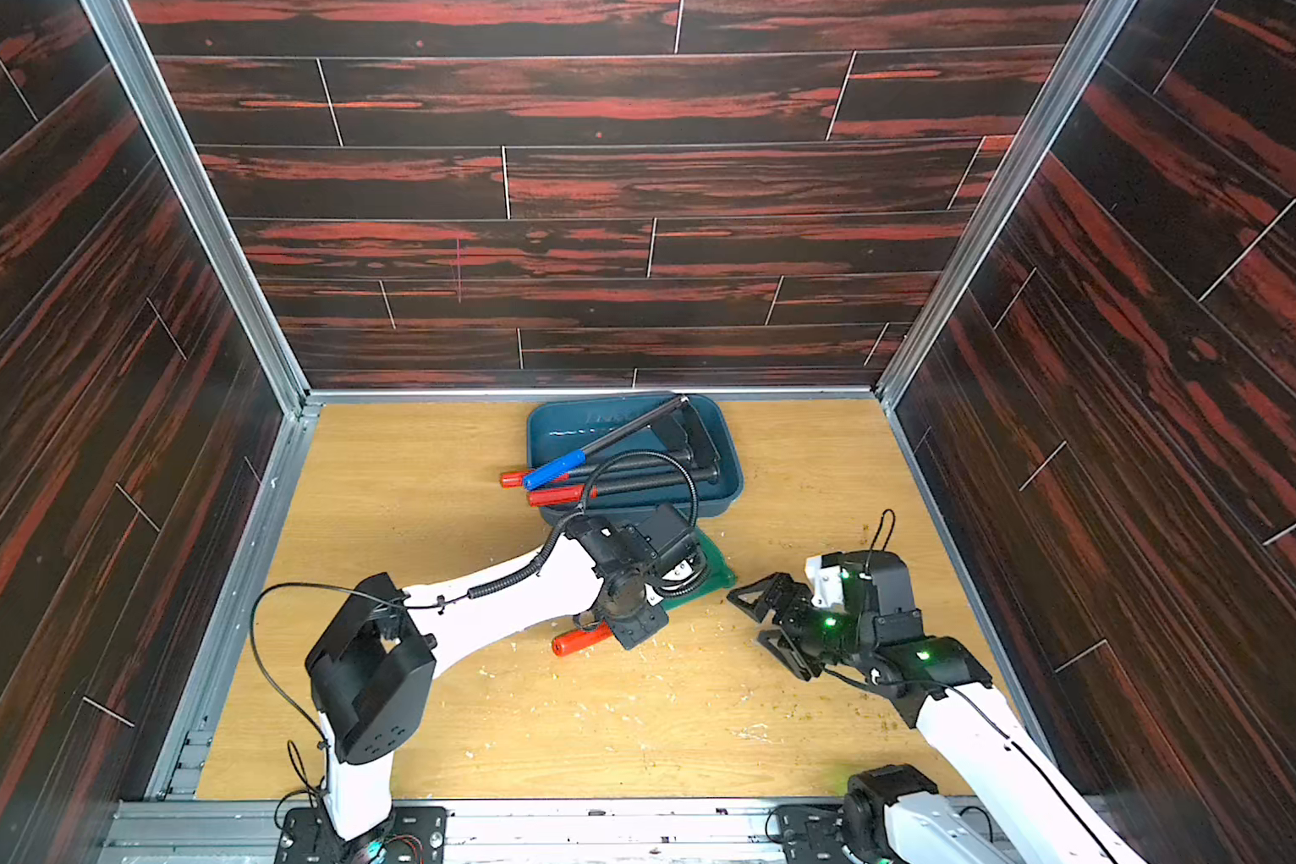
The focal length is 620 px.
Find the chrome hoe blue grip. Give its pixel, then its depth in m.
(558, 468), 0.978 m
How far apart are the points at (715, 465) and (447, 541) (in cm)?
47.0
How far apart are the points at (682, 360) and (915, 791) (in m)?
0.810
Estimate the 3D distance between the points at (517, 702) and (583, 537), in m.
0.379
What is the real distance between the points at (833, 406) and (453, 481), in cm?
75.2
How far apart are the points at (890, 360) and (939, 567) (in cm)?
42.7
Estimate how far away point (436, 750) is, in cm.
82.9
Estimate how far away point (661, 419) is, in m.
1.092
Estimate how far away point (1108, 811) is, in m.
0.773
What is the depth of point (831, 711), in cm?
85.3
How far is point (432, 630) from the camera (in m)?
0.474
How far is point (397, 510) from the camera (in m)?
1.069
